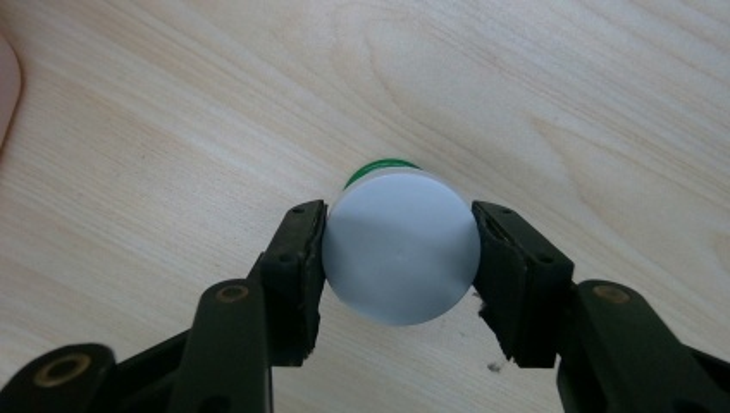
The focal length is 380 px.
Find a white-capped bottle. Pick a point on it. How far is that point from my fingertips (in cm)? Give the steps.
Where the fingertips would meet: pixel (394, 227), depth ≈ 11.2 cm
White-capped bottle: pixel (400, 246), depth ≈ 8.9 cm
Forward = object depth − fingertip depth = 8.9 − 11.2 = -2.3 cm
Right of the fingertips ≈ 0.0 cm
Down from the fingertips ≈ 0.3 cm
Straight-line distance = √(forward² + right² + down²) = √((-2.3)² + 0.0² + 0.3²) = 2.3 cm
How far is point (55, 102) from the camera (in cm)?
14.4
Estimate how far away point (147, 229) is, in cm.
15.2
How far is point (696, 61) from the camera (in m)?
0.133
